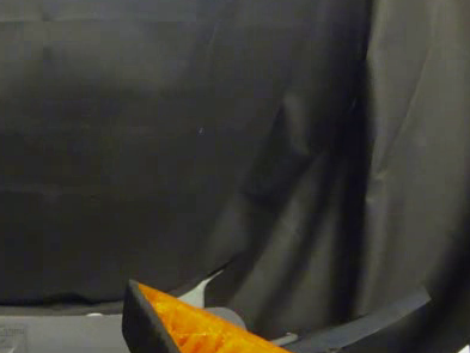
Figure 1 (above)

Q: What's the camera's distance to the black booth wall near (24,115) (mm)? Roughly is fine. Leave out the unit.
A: 556
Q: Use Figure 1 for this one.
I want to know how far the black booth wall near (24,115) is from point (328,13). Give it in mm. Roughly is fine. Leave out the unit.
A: 673
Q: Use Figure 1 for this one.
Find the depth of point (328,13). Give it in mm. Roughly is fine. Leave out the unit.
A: 782
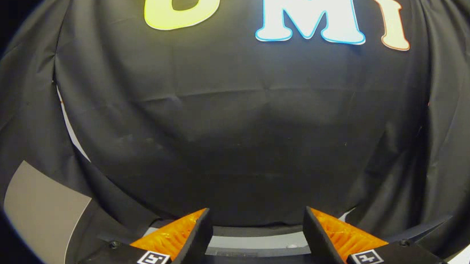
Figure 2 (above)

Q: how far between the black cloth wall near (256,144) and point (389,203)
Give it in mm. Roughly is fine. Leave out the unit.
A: 793
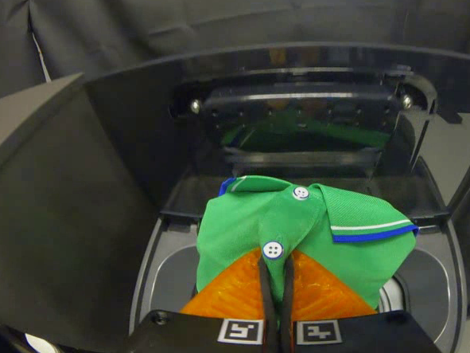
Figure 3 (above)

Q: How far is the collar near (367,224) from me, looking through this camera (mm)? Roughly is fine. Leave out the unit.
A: 132
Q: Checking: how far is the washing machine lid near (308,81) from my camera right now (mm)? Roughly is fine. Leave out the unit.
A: 159
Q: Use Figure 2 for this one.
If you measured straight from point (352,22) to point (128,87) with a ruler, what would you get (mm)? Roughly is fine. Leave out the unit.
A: 844
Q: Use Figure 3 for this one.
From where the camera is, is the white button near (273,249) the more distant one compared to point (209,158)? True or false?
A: false
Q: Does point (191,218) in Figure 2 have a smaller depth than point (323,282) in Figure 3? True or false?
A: false
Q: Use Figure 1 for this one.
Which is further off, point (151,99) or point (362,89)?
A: point (362,89)
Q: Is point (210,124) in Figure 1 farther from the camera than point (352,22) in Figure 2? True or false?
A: true
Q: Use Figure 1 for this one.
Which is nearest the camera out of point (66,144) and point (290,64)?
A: point (66,144)
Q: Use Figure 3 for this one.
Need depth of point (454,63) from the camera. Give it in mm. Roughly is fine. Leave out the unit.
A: 114
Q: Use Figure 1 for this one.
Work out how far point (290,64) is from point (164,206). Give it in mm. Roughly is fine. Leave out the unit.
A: 424
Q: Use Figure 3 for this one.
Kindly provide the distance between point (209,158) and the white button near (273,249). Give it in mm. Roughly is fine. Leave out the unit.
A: 145
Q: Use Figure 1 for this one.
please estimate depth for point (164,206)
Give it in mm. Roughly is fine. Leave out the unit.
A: 808
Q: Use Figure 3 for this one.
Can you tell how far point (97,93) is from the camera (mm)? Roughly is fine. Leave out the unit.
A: 201
